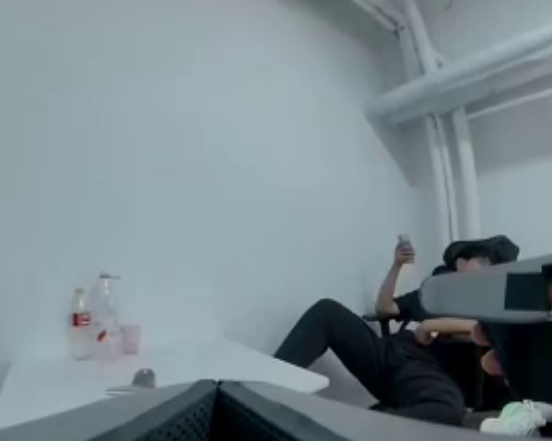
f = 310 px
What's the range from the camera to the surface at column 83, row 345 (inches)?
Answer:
34.1 inches.
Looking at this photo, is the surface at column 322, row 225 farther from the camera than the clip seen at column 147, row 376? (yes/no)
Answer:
yes
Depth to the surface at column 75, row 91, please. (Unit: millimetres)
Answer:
Looks like 982 millimetres.
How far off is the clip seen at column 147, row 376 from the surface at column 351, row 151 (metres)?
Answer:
Approximately 1.774 metres.
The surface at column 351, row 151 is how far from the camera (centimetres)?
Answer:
202.5 centimetres from the camera.
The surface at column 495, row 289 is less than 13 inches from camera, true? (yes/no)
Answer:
yes
